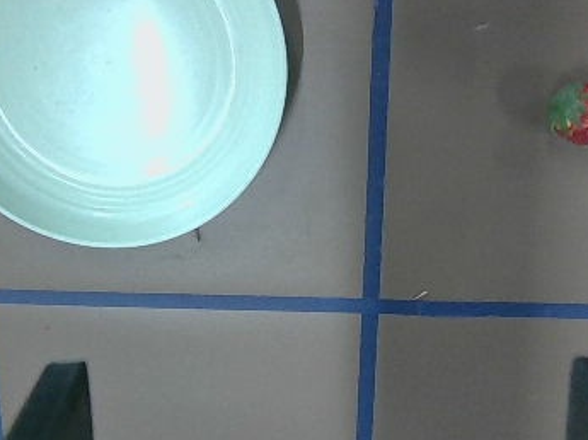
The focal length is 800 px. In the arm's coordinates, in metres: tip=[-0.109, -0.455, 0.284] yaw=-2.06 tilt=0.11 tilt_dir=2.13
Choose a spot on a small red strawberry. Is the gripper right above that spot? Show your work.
Small red strawberry: pixel (585, 115)
Spot straight below the gripper: (334, 93)
Error right in the image ≈ 0.125 m
Error up in the image ≈ -0.006 m
Image right, in the arm's axes = (cos(yaw), sin(yaw)) = (cos(-2.06), sin(-2.06)) = (-0.470, -0.883)
Image up, in the arm's axes = (-sin(yaw), cos(yaw)) = (0.883, -0.470)
Move = error right × image right + error up × image up = 0.125 × (-0.470, -0.883) + (-0.006) × (0.883, -0.470) = (-0.064, -0.108) m
New position = tip + move = (-0.109, -0.455) + (-0.064, -0.108) = (-0.173, -0.563) m
Distance to move = √((-0.064)² + (-0.108)²) = 0.126 m
Lined up (within 0.02 m)? 0.126 ≥ 0.02, so no
